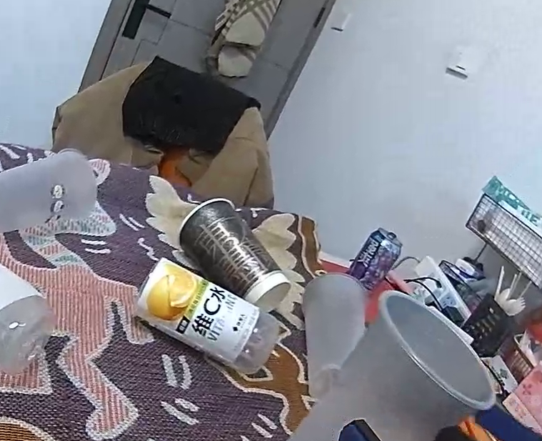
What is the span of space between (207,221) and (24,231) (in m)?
0.215

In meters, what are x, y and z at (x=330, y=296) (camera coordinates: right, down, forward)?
(0.072, 0.088, 0.521)

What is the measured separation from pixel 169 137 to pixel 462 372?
3.265ft

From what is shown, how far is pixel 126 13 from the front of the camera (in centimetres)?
157.4

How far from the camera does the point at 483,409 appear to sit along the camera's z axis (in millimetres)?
193

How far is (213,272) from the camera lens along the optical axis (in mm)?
519

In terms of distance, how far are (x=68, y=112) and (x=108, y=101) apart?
114 millimetres

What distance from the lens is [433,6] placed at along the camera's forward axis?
1423mm

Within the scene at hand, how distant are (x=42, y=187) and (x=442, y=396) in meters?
0.416

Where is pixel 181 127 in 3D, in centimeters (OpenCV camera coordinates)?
(-22.0, -24.2, 110.1)

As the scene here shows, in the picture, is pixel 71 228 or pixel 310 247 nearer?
pixel 71 228

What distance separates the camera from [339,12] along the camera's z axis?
187.0 cm

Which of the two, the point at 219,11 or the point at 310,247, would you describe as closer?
the point at 310,247

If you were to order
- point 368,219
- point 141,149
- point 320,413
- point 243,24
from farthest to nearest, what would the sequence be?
point 243,24 → point 368,219 → point 141,149 → point 320,413

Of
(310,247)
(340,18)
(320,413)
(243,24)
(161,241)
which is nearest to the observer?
(320,413)

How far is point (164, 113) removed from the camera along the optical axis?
109.4 cm

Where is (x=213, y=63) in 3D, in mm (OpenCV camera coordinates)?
(-206, -656, 1751)

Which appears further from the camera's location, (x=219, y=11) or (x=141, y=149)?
(x=219, y=11)

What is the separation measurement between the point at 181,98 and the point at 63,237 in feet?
2.379

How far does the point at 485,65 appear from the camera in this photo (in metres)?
1.218

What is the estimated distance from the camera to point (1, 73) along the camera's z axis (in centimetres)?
145.8

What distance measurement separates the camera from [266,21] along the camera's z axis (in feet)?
5.568

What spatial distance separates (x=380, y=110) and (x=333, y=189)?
35.7cm
